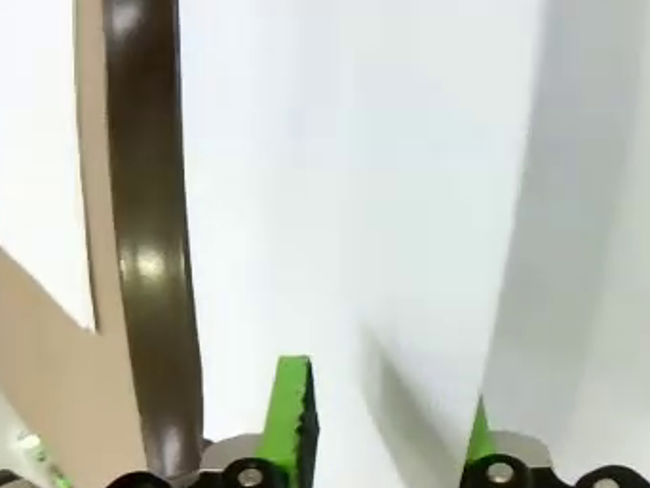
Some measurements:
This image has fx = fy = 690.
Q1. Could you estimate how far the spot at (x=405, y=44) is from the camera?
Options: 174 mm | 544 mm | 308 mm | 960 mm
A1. 174 mm

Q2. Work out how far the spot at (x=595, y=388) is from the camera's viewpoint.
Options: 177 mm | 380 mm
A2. 177 mm

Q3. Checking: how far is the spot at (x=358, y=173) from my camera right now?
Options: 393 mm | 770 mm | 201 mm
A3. 201 mm

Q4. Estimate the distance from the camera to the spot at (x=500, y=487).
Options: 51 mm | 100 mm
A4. 100 mm

